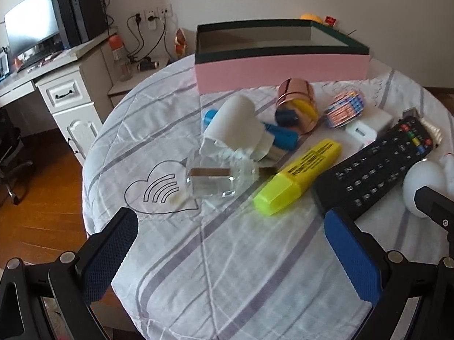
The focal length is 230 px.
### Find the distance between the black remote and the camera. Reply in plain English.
Estimated at 0.148 m.

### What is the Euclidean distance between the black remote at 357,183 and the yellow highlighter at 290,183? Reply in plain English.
The distance is about 0.053 m.

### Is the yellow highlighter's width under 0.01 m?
No.

